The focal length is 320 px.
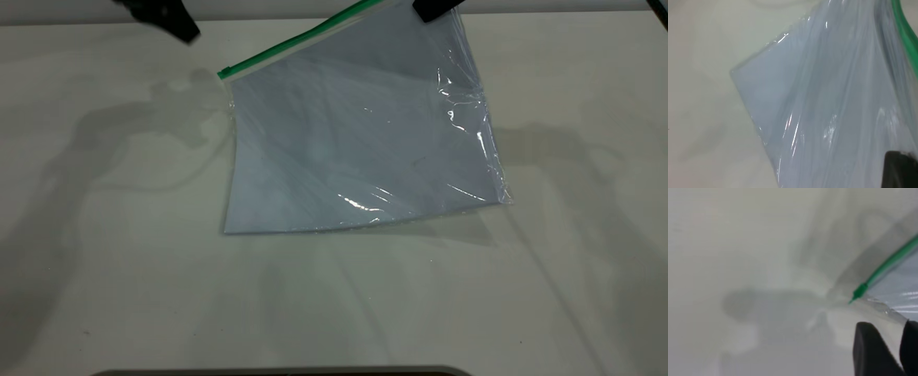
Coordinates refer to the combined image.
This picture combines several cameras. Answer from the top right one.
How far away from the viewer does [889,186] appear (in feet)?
0.350

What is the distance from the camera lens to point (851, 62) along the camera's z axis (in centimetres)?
34.3

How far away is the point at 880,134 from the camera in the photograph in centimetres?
31.4

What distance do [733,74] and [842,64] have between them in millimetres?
140

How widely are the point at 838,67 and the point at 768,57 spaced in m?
0.091

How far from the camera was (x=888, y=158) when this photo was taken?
12.0cm

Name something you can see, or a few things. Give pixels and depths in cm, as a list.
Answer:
- bag (831, 115): 33.9 cm

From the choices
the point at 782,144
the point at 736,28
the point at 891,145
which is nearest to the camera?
the point at 891,145

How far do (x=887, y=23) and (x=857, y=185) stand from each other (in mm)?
167

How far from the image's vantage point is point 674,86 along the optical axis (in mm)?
431

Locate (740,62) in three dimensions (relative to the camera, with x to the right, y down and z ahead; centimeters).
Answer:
(-6.7, -4.0, 40.3)

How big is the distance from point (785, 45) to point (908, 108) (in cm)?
15.9

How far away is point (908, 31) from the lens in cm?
33.4

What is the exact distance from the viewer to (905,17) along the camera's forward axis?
0.342m

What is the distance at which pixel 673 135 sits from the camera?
411 millimetres

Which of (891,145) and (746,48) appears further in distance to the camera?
(746,48)

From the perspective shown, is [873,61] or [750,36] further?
[750,36]

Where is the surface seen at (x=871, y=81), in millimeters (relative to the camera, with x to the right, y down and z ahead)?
(80, -13, 328)
